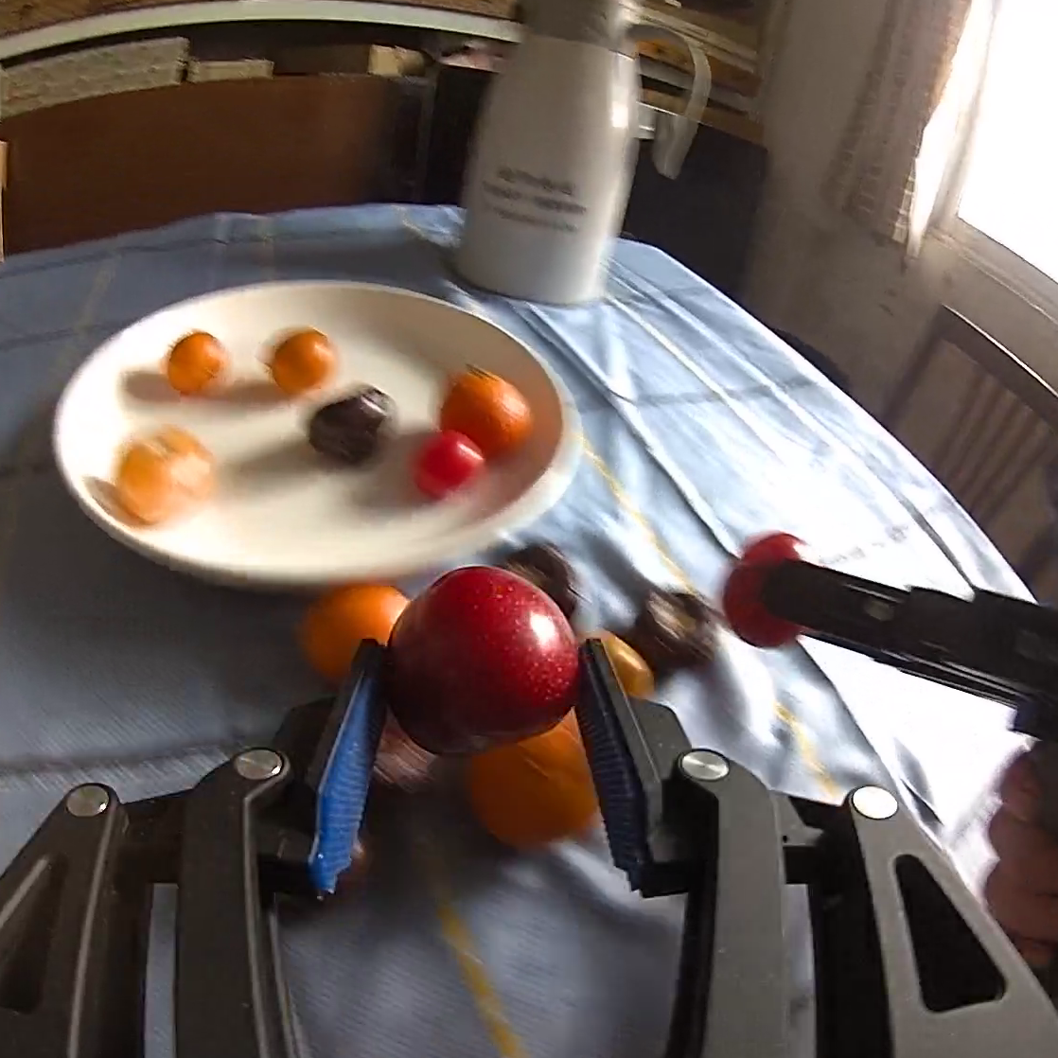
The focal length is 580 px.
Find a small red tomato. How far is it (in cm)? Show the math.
Location: (448, 464)
Endpoints: (419, 490), (470, 439)
Span in the image = sqrt((470 - 419)^2 + (490 - 439)^2) = 72 px
Real span ≈ 3.1 cm
Distance = focal length * real span / span in the image = 580 * 3.1 / 72 = 25.0 cm
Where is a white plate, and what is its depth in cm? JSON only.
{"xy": [285, 519], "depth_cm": 24.1}
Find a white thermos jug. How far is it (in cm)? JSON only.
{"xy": [558, 126], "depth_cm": 38.1}
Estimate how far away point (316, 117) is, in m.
0.932
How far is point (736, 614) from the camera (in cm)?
17.4
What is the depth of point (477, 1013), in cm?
12.1
